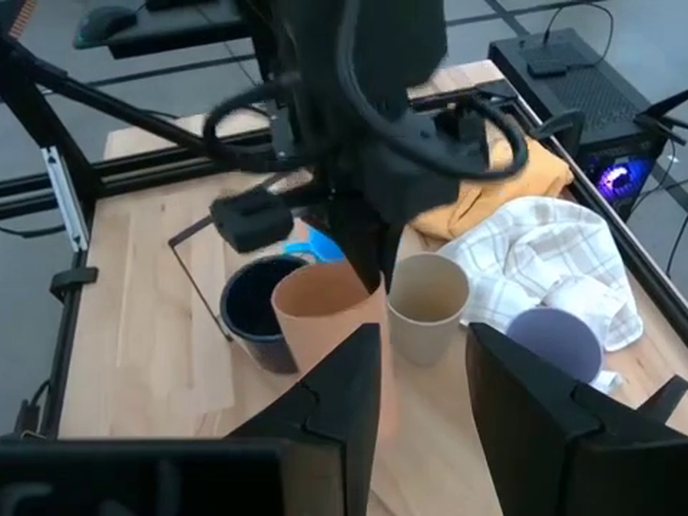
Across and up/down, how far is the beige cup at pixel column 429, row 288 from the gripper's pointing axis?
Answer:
Move 3 cm right and 14 cm down.
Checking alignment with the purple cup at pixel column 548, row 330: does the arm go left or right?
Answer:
Easy: right.
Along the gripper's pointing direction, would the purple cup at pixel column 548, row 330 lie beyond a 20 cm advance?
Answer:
Yes.
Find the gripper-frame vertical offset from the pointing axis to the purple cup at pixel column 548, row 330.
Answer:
It's 14 cm down in the gripper's frame.
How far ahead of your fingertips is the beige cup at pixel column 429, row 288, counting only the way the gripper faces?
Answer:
Looks like 34 cm.
